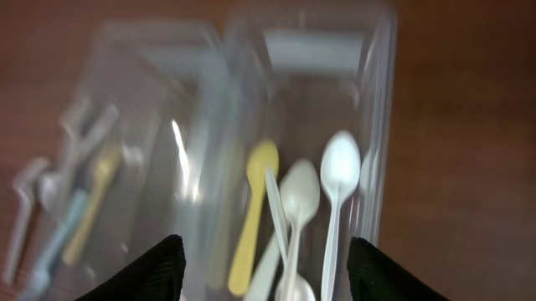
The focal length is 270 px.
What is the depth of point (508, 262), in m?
0.23
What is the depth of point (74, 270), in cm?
33.2
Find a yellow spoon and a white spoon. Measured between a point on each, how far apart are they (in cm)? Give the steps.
Yellow spoon: pixel (110, 159), depth ~ 34.6 cm
White spoon: pixel (341, 160), depth ~ 26.2 cm
Offset across the image ~ 27.1 cm
Depth offset = 34.6 - 26.2 = 8.4 cm
Total distance = sqrt(offset across the image**2 + depth offset**2) = sqrt(27.1**2 + 8.4**2) = 28.4 cm
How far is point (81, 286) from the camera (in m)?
0.33
